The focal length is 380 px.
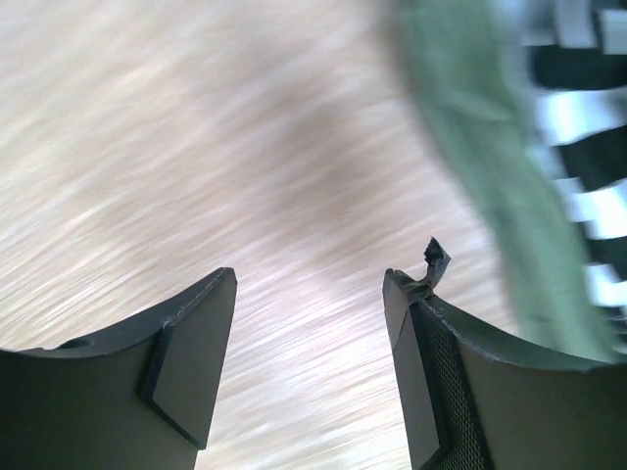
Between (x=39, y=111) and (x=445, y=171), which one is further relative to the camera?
(x=39, y=111)

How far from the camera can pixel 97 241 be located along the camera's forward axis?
0.239 meters

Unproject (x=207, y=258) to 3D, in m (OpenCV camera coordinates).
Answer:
(-0.064, 0.014, 0.229)

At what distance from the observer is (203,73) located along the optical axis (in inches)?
7.89

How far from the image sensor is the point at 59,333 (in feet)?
0.865

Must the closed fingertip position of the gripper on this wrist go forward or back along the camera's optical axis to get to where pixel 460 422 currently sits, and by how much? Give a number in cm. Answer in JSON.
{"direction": "back", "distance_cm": 7.5}

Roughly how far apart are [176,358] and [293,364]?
16.1cm

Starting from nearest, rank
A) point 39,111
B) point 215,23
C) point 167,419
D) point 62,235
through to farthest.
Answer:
1. point 167,419
2. point 215,23
3. point 39,111
4. point 62,235

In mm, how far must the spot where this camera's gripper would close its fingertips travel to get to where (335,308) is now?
81

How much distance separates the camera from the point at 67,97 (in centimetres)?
21.6

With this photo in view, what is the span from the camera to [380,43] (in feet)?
0.600

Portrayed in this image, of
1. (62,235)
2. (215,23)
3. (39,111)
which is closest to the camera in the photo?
(215,23)

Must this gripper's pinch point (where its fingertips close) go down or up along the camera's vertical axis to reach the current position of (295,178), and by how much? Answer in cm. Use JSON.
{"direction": "up", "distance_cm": 4.8}

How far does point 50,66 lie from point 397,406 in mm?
284

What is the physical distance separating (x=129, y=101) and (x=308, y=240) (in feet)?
0.411

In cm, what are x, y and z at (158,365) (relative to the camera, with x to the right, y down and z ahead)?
(-3.2, 2.7, 7.9)

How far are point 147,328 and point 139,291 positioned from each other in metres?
0.175

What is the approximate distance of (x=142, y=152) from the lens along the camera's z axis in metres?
0.218

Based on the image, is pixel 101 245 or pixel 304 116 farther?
pixel 101 245

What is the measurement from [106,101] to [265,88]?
92 millimetres

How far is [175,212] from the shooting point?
0.225m

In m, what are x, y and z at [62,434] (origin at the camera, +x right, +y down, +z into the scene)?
(-0.036, 0.029, 0.055)

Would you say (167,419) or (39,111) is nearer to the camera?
(167,419)

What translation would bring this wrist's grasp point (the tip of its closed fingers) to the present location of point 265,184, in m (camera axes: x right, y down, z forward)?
(-0.024, -0.045, 0.062)

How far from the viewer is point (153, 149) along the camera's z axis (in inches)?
8.52

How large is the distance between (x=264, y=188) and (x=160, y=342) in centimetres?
14.1

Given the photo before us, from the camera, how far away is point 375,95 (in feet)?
0.623
